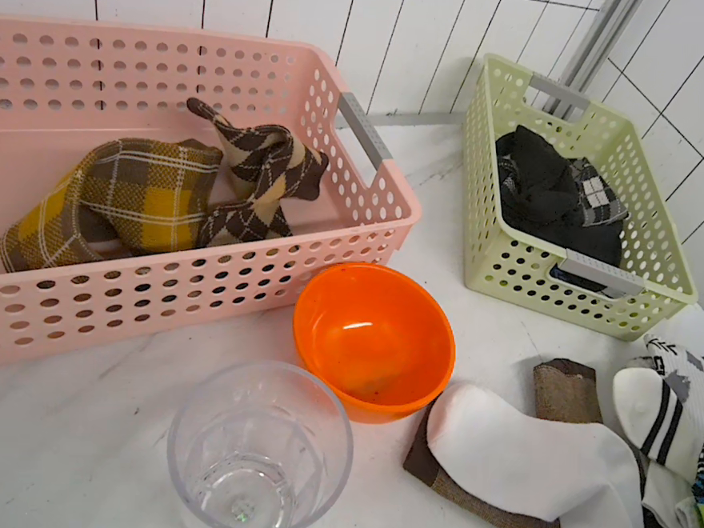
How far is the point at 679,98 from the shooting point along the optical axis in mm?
642

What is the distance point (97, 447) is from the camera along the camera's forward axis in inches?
12.51

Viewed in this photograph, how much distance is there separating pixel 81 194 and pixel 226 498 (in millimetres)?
185

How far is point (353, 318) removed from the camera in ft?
1.30

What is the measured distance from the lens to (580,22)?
2.285 ft

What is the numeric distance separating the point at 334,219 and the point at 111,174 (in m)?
0.18

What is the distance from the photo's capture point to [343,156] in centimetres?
47.1

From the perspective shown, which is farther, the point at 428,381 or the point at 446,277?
the point at 446,277

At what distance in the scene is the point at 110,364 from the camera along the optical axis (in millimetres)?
350

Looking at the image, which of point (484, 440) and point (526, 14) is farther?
point (526, 14)

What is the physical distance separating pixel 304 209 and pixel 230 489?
0.769 feet

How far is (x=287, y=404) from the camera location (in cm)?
29.6

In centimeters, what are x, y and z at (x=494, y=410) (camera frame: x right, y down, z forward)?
(10.8, 10.3, 38.9)

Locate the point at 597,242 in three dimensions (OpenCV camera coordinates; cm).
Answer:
(24.3, -1.9, 50.3)

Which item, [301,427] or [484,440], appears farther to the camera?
[484,440]

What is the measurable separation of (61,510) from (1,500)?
2.7cm

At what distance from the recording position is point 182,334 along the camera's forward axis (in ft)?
1.24

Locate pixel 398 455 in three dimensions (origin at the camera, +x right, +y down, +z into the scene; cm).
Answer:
(3.4, 12.4, 36.2)

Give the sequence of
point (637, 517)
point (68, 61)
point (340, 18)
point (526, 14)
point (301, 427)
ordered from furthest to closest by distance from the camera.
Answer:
point (526, 14)
point (340, 18)
point (68, 61)
point (637, 517)
point (301, 427)

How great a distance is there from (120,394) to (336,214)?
0.22 metres

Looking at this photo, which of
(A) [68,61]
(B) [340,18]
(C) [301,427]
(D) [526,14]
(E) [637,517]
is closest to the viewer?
(C) [301,427]

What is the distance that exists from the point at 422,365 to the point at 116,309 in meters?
0.19

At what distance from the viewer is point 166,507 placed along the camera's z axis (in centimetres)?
30.8
